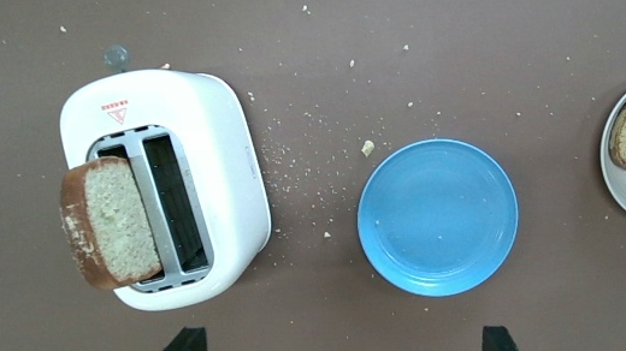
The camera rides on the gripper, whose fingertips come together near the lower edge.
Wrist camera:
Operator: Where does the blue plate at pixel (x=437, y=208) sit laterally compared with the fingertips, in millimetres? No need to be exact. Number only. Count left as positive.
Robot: -87
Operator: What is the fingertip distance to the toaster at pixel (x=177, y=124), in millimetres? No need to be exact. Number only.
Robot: 311
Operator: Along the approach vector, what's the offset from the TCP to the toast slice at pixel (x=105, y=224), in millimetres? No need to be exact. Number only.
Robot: 194
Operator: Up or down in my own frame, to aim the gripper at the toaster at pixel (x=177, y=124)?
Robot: up
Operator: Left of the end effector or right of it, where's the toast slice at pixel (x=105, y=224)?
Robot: left
